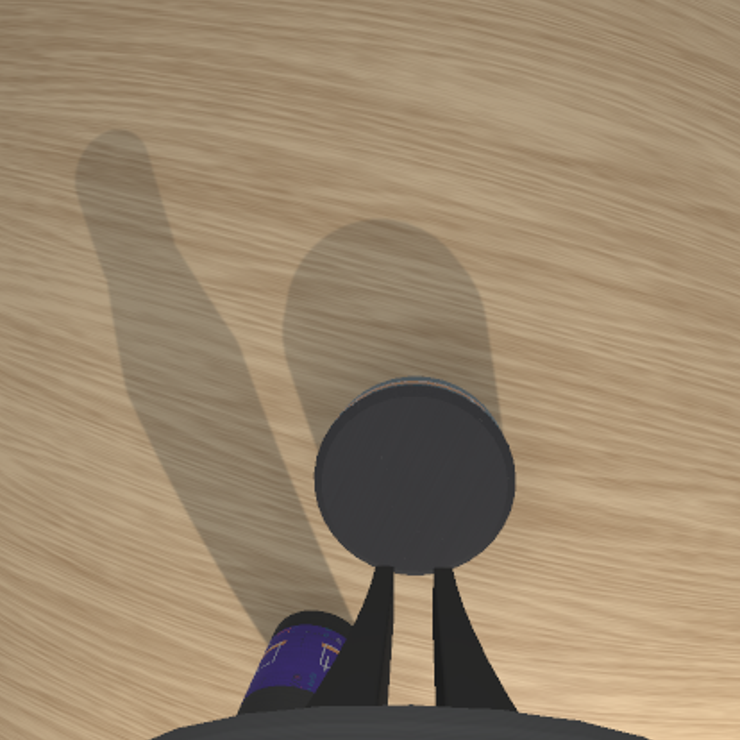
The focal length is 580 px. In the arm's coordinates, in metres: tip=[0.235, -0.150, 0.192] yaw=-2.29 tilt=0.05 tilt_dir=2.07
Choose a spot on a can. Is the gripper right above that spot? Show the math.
Can: at (415, 476)
Spot straight below the gripper: (419, 477)
Offset right in the image ≈ -0.001 m
Offset up in the image ≈ 0.000 m
Image right, in the arm's axes = (cos(yaw), sin(yaw)) = (cos(-2.29), sin(-2.29)) = (-0.659, -0.752)
Image up, in the arm's axes = (-sin(yaw), cos(yaw)) = (0.752, -0.659)
Move = offset right × image right + offset up × image up = -0.001 × (-0.659, -0.752) + 0.000 × (0.752, -0.659) = (0.001, 0.001) m
New position = tip + move = (0.235, -0.150) + (0.001, 0.001) = (0.236, -0.149) m
Length of the move = √(0.001² + 0.001²) = 0.001 m
Lined up (within 0.02 m)? 0.001 < 0.02, so yes
